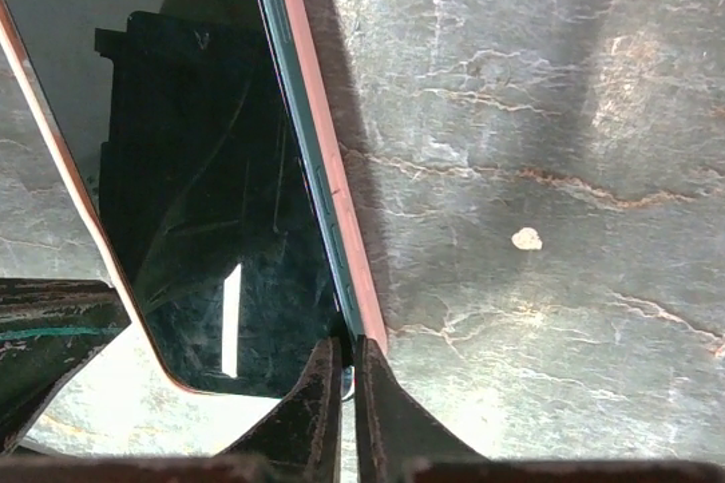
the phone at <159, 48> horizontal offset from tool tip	Left 1.7 inches
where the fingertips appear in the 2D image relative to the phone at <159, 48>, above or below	Below
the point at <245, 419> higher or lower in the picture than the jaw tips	Lower
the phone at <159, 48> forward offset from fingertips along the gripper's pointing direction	1.9 inches
